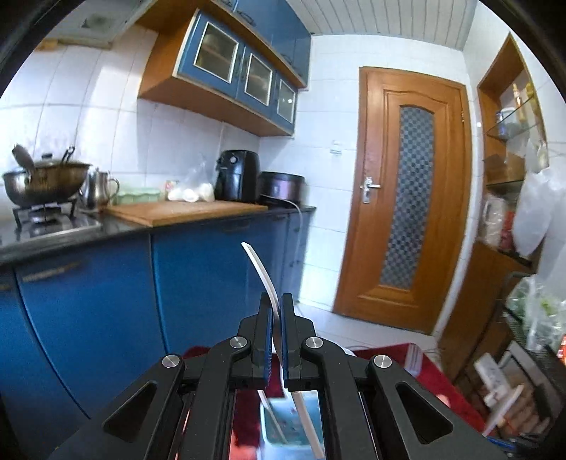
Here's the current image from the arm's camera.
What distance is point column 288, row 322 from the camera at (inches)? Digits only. 3.8
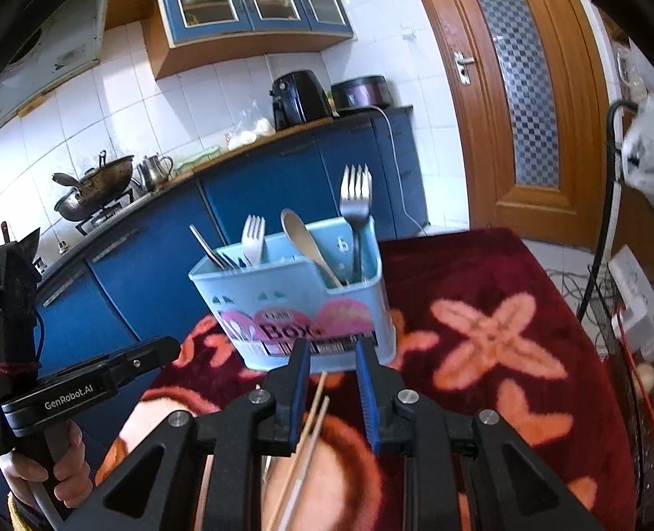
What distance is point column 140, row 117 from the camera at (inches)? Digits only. 33.3
